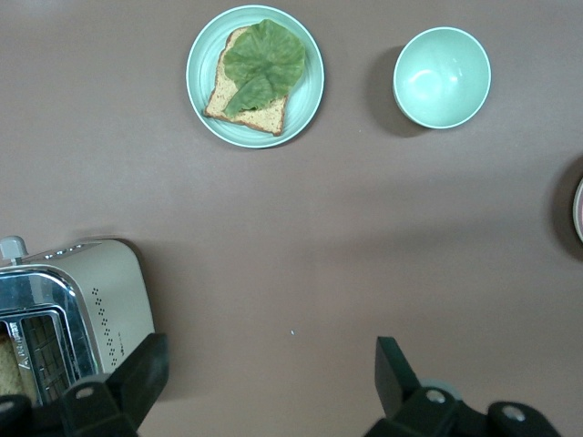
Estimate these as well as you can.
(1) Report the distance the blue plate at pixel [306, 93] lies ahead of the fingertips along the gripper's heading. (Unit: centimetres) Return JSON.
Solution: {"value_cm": 38.3}
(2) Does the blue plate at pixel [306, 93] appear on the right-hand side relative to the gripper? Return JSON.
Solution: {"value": true}
